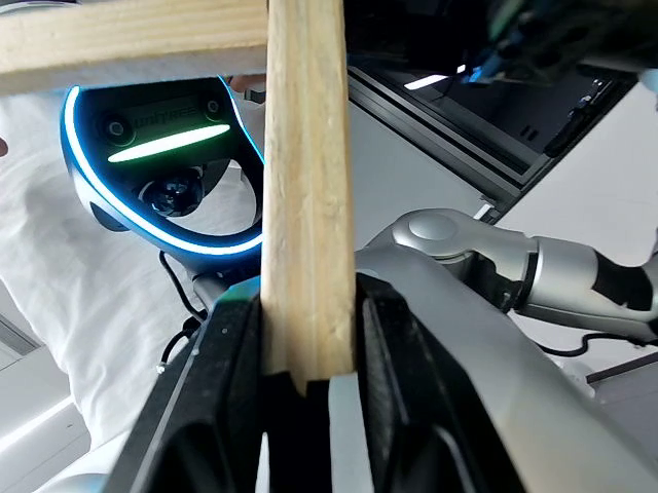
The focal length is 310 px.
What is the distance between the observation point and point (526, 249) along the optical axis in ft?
0.921

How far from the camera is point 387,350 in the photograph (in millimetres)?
62

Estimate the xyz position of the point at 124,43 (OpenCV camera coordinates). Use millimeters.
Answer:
(-62, -69, 96)

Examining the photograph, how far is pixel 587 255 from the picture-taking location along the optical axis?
27.6 cm

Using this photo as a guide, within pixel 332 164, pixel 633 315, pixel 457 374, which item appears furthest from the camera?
pixel 633 315

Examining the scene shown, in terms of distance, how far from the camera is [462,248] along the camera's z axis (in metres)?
0.269

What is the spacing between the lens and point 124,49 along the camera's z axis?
0.096 metres

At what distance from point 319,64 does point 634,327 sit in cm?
33.5

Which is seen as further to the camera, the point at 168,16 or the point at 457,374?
the point at 168,16

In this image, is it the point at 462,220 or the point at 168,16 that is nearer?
the point at 168,16

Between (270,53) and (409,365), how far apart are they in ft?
0.306

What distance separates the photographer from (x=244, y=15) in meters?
0.097

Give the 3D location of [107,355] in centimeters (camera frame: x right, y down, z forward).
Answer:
(-25.7, 10.9, 37.2)

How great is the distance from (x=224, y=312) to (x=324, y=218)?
3.4 cm

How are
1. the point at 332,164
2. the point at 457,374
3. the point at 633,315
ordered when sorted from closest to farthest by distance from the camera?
1. the point at 457,374
2. the point at 332,164
3. the point at 633,315

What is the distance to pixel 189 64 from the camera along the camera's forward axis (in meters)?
0.101

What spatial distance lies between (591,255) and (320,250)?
309 millimetres

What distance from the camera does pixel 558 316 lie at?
28.0 centimetres

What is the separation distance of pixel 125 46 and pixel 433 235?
23.9 centimetres

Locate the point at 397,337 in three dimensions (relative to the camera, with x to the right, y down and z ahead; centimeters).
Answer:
(1.5, 1.5, 6.3)

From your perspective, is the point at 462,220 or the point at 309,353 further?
the point at 462,220

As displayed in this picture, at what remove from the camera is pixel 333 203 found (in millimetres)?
82

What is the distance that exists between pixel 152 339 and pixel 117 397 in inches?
3.09
